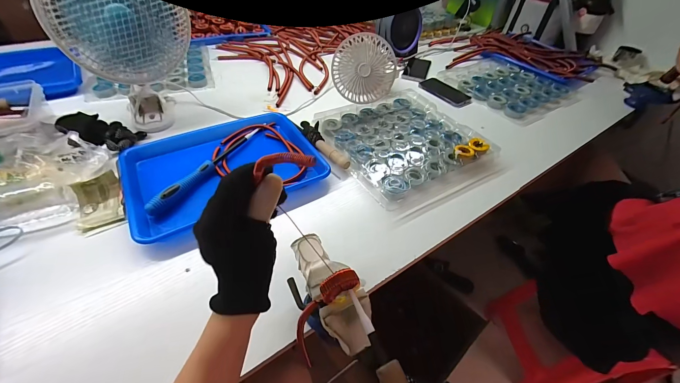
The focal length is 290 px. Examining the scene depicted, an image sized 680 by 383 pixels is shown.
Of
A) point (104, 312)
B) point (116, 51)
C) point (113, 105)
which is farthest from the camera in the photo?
point (113, 105)

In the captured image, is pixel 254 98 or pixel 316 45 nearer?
pixel 254 98

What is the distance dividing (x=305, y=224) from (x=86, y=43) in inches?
18.69

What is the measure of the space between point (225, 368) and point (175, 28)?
0.585 m

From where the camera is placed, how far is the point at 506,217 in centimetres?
126.8

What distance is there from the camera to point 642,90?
31.35 inches

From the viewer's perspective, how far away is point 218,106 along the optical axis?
76.0 cm

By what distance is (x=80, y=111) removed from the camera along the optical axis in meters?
0.638

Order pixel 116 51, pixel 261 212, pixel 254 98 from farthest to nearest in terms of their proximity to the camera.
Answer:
pixel 254 98 > pixel 116 51 > pixel 261 212

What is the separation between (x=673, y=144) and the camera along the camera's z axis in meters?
0.917

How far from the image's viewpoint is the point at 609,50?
3.487 ft

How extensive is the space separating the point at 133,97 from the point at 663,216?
123.2cm

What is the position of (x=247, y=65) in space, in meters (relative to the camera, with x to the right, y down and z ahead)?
(-0.292, -0.396, 0.915)

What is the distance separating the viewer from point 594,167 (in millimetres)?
841

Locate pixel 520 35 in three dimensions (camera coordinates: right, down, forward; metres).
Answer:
(0.696, -0.603, 1.123)

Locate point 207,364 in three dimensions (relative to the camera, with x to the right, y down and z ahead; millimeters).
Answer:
(-108, 141, 238)

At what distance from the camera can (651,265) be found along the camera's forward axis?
2.312 ft

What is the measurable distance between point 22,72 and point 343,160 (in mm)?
954

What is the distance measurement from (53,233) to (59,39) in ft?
1.086

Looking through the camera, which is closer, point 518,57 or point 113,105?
point 113,105

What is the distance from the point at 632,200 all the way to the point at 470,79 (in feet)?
1.710

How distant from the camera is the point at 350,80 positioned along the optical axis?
0.680 m

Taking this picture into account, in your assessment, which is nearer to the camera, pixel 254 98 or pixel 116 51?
pixel 116 51
